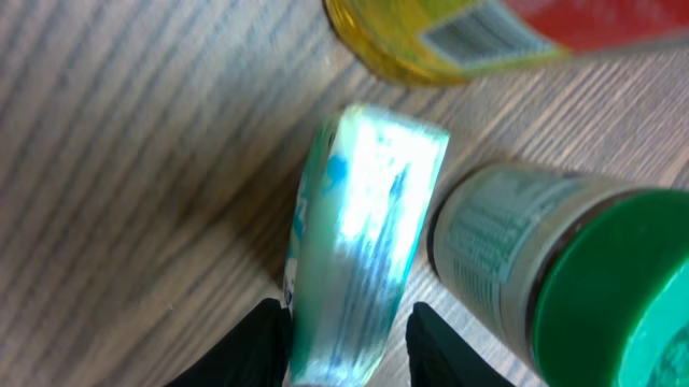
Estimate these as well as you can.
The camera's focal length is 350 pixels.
What's the hand-relative offset to the bottle at x=558, y=243?
Right by 2.2 in / up by 0.8 in / forward by 0.2 in
